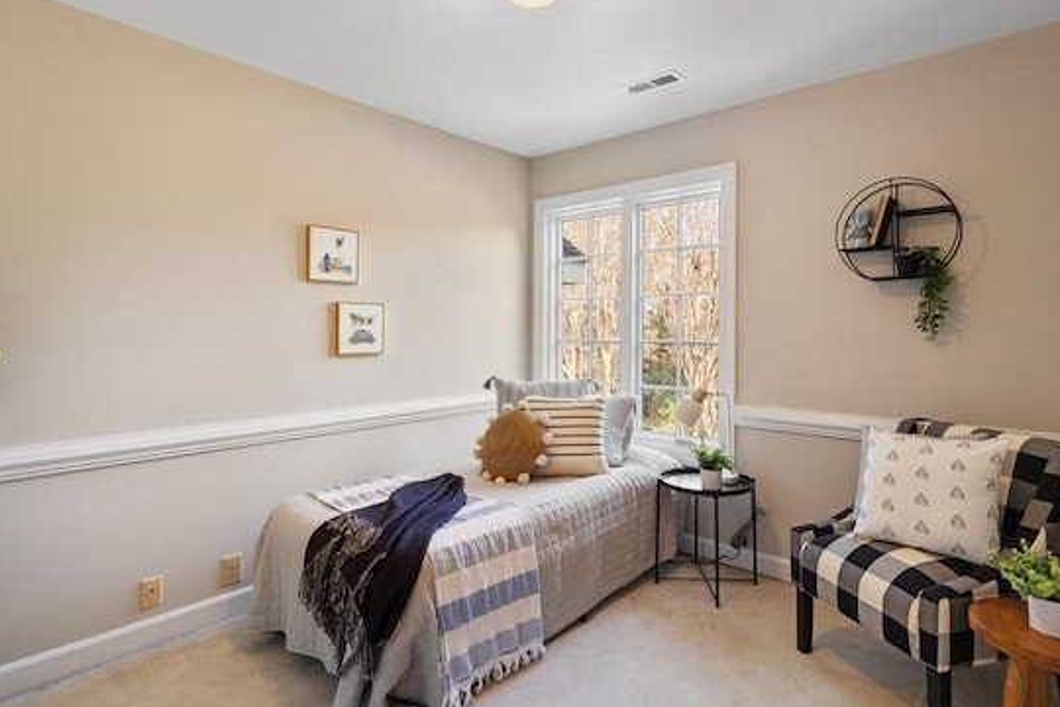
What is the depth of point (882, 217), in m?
2.60
